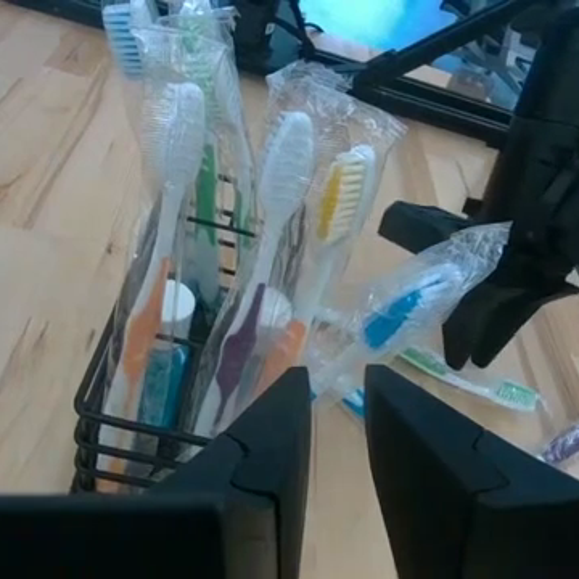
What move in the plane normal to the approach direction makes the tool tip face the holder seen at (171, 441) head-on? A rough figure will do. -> 2 in left, then 3 in down
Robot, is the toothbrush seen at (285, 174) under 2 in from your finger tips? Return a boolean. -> false
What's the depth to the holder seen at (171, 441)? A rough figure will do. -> approximately 8 in
